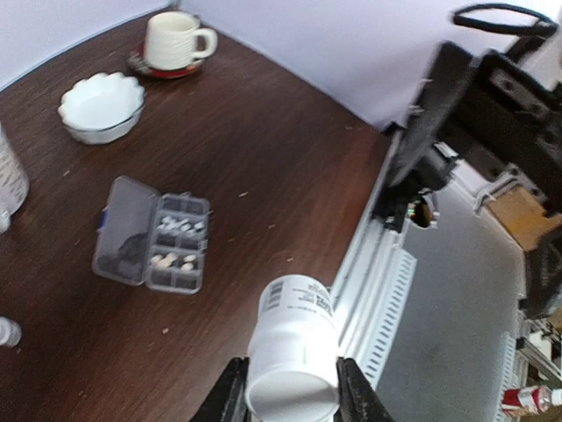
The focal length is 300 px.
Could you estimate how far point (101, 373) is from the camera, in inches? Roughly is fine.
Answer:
About 10 in
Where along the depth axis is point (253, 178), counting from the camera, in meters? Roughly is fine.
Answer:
About 0.46 m
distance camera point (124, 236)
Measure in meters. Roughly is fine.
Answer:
About 0.32 m
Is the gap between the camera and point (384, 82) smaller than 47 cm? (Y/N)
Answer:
N
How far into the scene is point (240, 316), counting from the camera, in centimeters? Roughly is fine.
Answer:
About 35 cm
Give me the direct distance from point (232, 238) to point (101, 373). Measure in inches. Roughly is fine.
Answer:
About 10 in
